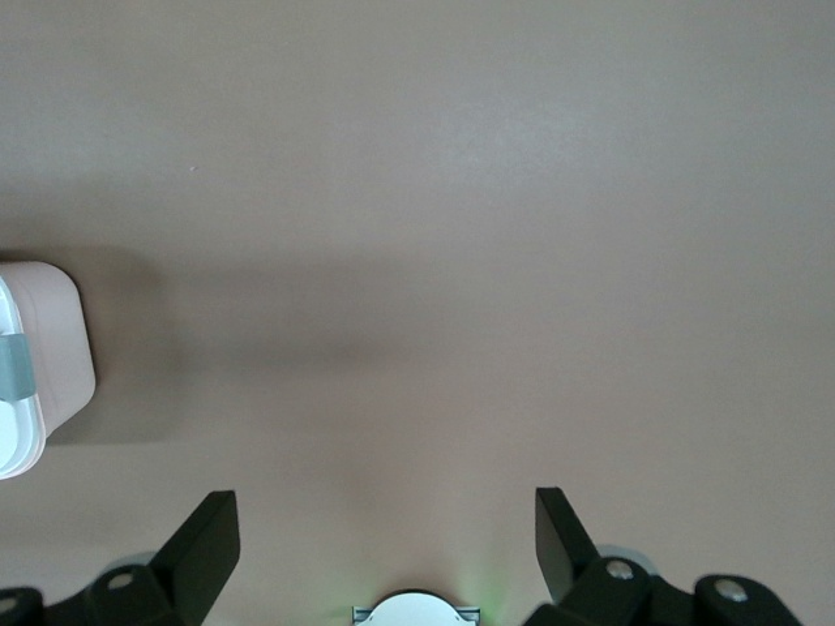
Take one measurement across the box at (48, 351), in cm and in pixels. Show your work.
True size ≈ 19.9 cm
Endpoints: (48, 264), (48, 437)
Size in the image = 437 − 264 = 173 px
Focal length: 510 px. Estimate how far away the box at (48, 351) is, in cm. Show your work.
Distance = focal length × true size / size in the image = 510 × 19.9 / 173 = 58.7 cm
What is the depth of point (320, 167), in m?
0.583
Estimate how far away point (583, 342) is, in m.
0.630
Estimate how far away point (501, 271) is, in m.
0.610
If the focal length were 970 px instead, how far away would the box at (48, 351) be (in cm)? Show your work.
Distance = focal length × true size / size in the image = 970 × 19.9 / 173 = 111.6 cm
